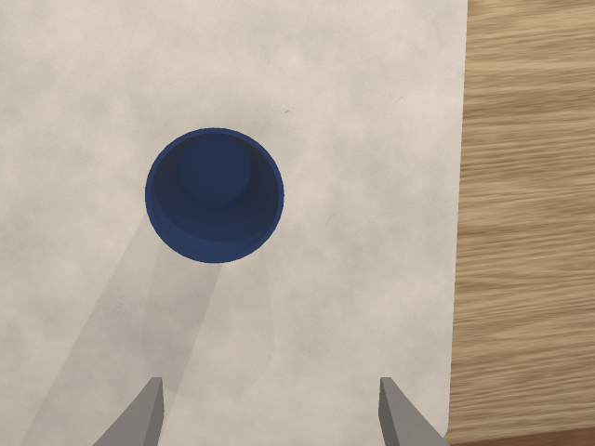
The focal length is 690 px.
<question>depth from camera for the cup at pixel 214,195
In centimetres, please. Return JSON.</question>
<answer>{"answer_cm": 48.2}</answer>
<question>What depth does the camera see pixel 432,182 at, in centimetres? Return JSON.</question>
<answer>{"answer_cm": 50.2}</answer>
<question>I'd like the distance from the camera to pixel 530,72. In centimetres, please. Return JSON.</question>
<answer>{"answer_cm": 49.0}</answer>
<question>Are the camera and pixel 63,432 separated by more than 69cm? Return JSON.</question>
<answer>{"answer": false}</answer>
